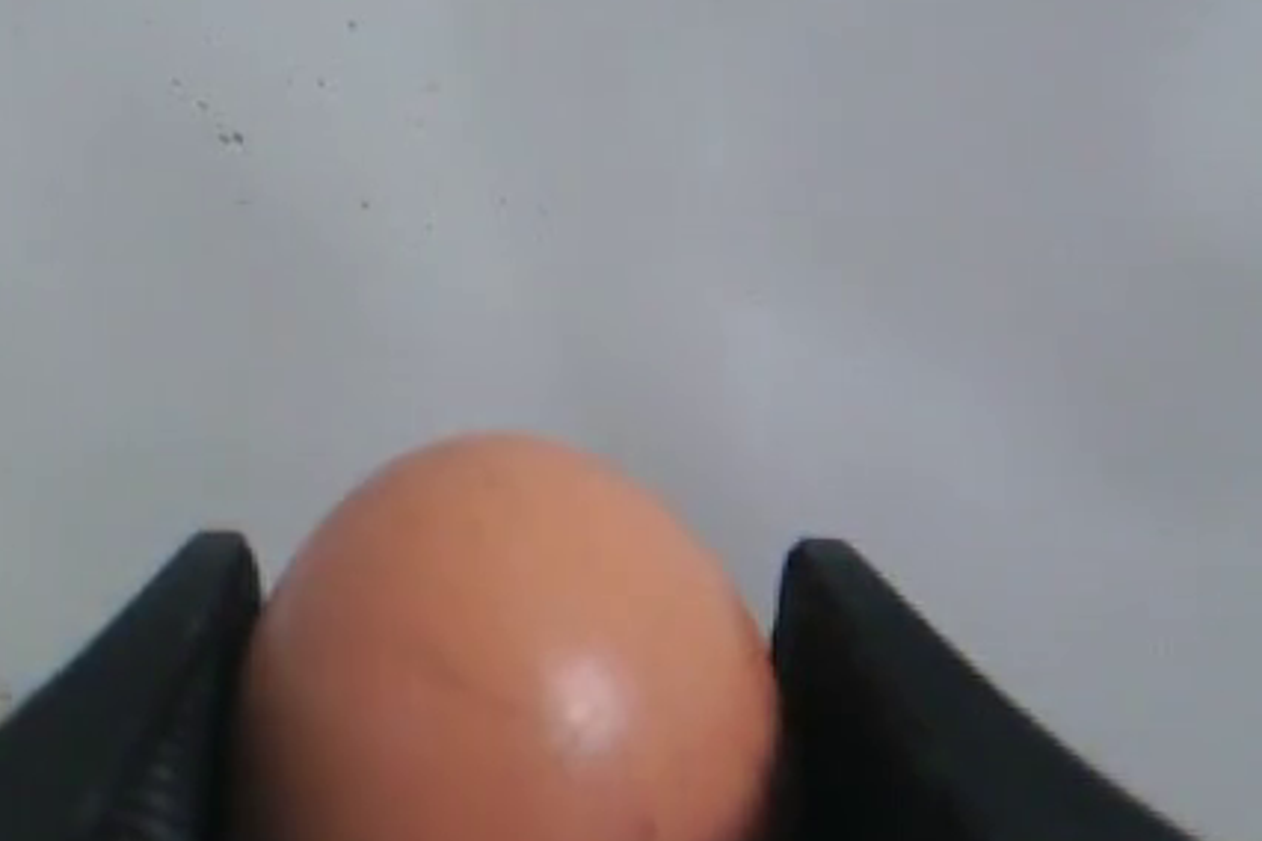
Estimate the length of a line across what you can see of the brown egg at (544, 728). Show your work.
Physical span ≈ 3.8 cm
Edges: (241, 728), (777, 728)
Span in the image = 777 - 241 = 536 px
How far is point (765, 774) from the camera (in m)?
0.104
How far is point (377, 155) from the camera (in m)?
0.532
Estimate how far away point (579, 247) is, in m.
0.486
